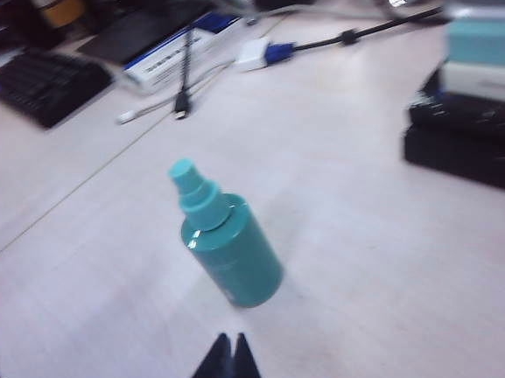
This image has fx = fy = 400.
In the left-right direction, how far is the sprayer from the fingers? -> left: 22 millimeters
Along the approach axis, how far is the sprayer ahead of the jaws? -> 121 millimeters
